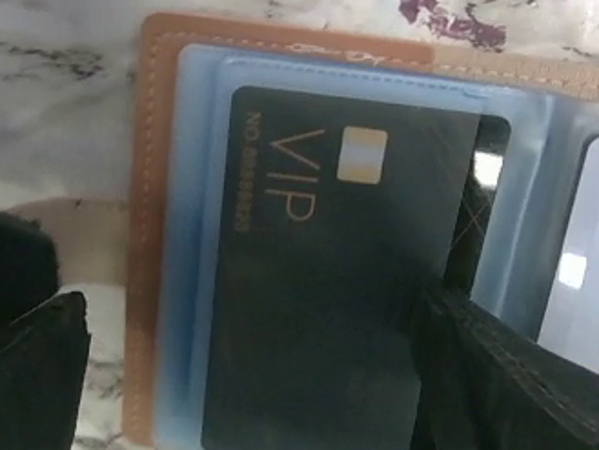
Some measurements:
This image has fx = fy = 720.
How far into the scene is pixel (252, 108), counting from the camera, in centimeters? 13.9 cm
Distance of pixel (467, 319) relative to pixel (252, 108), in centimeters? 5.6 cm
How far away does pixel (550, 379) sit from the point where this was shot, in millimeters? 95 mm
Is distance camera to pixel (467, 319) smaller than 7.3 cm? no
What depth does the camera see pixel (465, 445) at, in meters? 0.123 m
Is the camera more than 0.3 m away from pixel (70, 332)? no
